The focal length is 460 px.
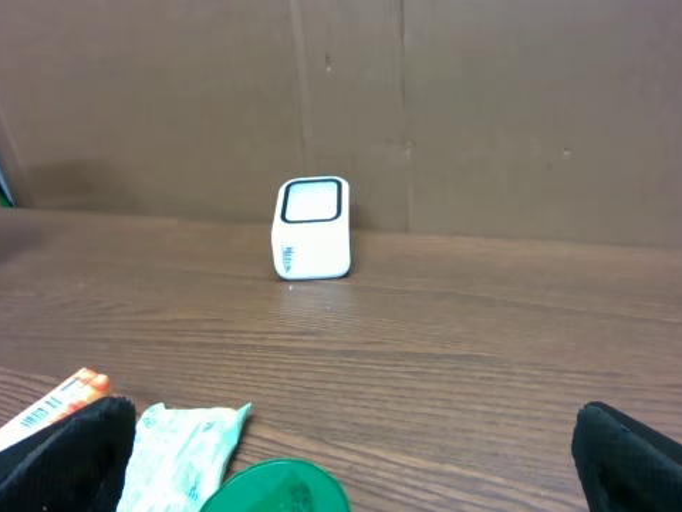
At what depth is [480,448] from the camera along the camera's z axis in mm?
304

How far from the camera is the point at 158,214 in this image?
2.730 feet

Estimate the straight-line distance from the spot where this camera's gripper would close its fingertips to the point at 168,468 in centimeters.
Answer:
24.3

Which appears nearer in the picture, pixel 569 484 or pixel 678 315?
pixel 569 484

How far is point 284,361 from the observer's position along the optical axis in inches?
16.06

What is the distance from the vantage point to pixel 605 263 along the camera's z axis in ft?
1.693

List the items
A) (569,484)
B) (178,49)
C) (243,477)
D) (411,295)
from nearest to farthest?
(243,477) < (569,484) < (411,295) < (178,49)

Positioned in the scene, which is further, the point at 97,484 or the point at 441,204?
the point at 441,204

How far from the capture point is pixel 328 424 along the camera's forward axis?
0.337 meters

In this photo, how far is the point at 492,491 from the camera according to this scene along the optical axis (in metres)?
0.276

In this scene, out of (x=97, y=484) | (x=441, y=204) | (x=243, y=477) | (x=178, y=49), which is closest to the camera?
(x=97, y=484)

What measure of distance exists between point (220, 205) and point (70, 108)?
323 mm

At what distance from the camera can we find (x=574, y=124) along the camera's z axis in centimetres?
51.6

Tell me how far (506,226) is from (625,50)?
0.234 m

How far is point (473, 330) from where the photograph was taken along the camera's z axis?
1.390ft

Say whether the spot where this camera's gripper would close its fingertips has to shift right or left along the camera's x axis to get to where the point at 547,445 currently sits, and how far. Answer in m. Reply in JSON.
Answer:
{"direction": "right", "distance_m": 0.135}

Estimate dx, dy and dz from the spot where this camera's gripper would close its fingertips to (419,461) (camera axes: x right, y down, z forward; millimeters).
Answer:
(49, 101, 206)

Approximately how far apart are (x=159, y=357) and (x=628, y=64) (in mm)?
558

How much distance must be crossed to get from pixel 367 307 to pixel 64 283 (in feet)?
1.302

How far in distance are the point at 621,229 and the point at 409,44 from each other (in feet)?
1.113

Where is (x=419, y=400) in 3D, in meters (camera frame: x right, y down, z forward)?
(0.061, 0.110, 0.351)

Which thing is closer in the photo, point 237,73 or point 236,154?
point 237,73

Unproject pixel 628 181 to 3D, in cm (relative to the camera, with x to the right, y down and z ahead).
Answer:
(33.4, -8.6, 52.0)

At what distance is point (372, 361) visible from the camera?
0.397m

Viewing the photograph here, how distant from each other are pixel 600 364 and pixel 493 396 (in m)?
0.098

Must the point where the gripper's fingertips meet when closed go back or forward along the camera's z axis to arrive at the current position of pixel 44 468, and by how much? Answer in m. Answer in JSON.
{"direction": "back", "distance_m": 0.024}

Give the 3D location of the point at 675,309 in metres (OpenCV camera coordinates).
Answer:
(0.318, 0.051, 0.424)
